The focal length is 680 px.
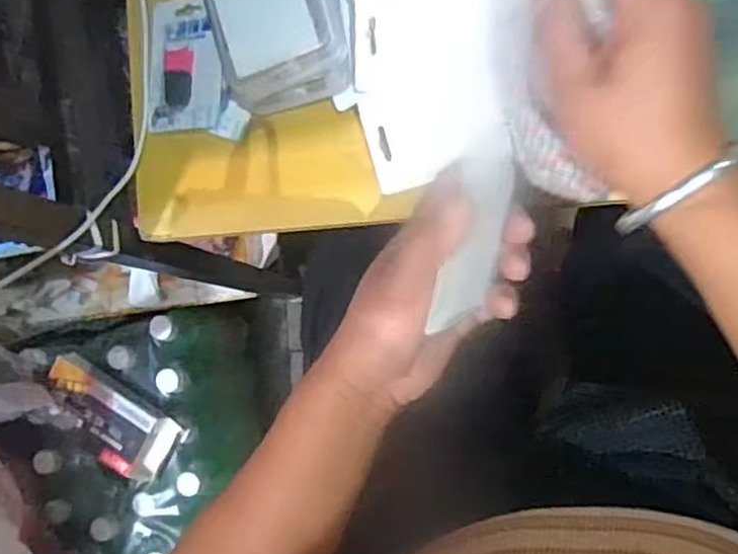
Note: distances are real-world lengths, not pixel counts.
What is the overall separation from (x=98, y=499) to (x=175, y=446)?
0.494ft

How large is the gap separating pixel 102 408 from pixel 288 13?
55.3cm

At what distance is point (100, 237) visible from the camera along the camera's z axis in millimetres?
493

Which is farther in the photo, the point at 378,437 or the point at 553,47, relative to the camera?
the point at 378,437

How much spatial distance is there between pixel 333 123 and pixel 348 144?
20mm

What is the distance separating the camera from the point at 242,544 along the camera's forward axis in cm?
33.2

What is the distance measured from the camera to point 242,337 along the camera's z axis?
857mm

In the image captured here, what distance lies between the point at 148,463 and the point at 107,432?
59 mm

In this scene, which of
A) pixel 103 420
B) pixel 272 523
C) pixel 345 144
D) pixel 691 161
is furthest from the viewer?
pixel 103 420

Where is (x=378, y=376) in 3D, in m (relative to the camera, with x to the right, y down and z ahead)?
(0.005, 0.050, 0.335)

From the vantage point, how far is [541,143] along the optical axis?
1.068 ft

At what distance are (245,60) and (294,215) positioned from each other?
111mm

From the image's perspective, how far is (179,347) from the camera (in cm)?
85.0

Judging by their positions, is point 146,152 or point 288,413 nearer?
point 288,413

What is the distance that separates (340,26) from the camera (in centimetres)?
48.5

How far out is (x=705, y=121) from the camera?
0.963ft

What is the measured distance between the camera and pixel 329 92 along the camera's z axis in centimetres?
51.3

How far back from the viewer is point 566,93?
0.311 metres

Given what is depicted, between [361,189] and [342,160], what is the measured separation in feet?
0.088

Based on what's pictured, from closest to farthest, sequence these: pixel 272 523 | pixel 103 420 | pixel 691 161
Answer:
pixel 691 161 → pixel 272 523 → pixel 103 420

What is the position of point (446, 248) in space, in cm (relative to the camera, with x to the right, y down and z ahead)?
(3.5, -1.2, 30.3)

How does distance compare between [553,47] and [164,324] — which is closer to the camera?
[553,47]

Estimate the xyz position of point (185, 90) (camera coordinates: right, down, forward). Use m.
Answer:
(-0.136, -0.137, 0.533)
